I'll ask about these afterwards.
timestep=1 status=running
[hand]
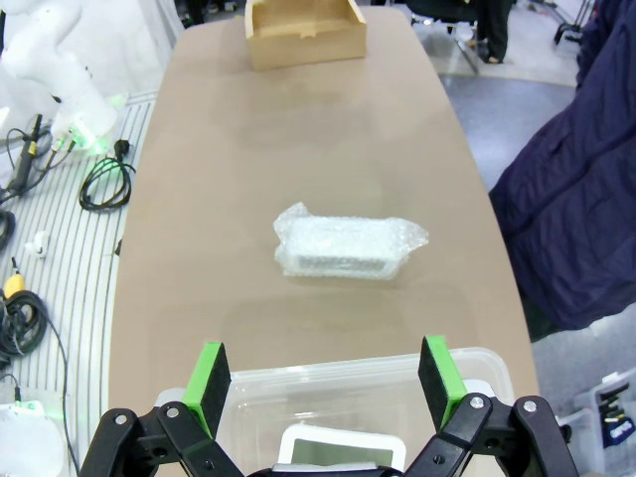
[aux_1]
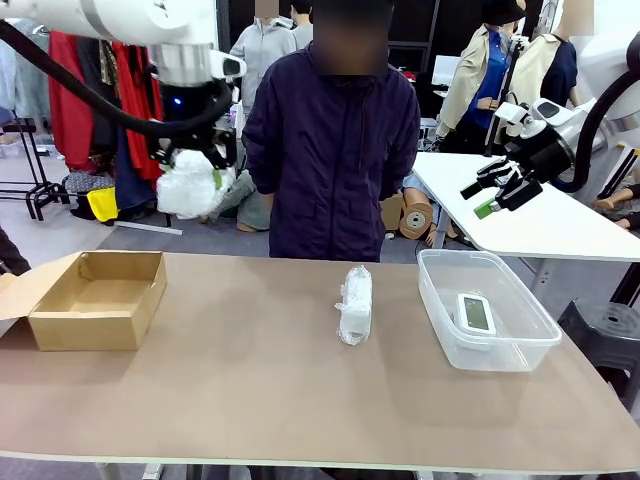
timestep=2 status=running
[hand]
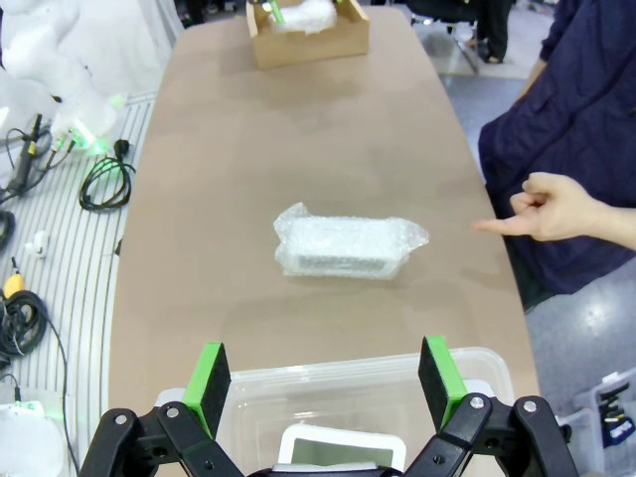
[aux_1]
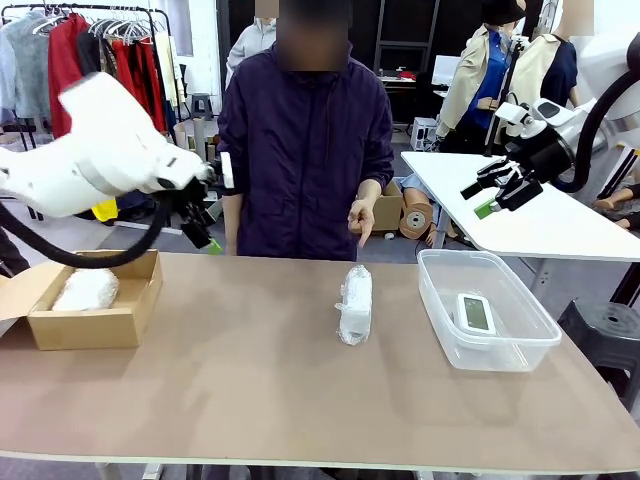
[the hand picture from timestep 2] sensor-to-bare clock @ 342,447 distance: 35 centimeters
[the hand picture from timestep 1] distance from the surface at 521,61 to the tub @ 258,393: 281 centimeters
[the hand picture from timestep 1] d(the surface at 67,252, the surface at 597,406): 183 centimeters
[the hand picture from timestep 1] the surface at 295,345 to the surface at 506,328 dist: 29 centimeters
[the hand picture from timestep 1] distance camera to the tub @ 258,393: 38 centimeters
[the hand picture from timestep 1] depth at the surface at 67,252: 68 centimeters
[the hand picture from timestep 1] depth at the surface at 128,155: 78 centimeters
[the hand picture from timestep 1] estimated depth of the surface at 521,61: 214 centimeters
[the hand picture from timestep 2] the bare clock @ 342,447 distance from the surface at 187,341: 25 centimeters
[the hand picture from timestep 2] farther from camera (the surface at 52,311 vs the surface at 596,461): the surface at 596,461
